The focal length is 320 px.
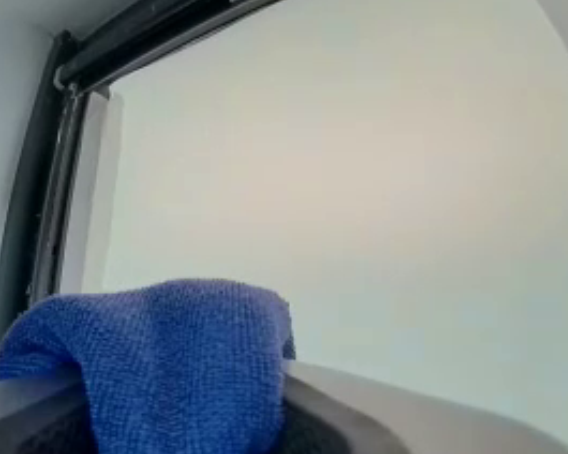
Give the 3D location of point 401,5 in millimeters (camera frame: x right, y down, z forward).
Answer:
(162, -268, 361)

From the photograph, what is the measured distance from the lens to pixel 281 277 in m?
0.353

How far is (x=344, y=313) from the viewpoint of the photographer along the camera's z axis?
1.062 ft

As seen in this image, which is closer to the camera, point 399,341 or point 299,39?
point 399,341

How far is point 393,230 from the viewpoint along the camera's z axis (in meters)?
0.324

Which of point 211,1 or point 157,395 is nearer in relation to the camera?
point 157,395

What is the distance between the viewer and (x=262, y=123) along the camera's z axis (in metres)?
0.401

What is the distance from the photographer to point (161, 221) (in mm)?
427

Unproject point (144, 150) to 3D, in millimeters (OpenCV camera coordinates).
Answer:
(-218, -121, 471)

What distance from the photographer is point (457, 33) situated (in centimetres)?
33.1

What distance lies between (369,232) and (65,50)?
0.643 m

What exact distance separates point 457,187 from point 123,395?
1.067ft

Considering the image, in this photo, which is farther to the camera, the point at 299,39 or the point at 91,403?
the point at 299,39

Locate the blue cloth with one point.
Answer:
(166, 425)

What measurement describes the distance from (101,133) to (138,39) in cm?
20.3

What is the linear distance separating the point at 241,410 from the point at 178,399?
0.050ft

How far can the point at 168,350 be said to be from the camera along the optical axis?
7.8cm

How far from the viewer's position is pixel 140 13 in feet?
1.290
